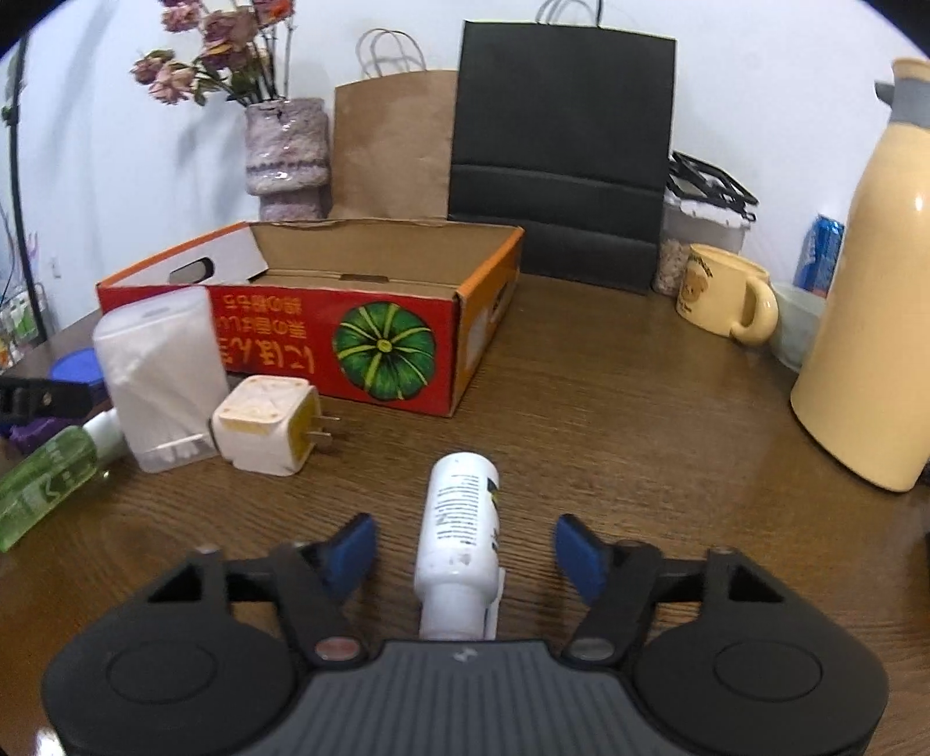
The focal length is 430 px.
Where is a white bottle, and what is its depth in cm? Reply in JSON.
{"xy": [460, 578], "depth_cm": 11.5}
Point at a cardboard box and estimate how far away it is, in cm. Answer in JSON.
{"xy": [389, 313], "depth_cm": 20.8}
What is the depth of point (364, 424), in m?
0.231
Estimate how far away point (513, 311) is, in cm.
38.1
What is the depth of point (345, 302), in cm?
20.9
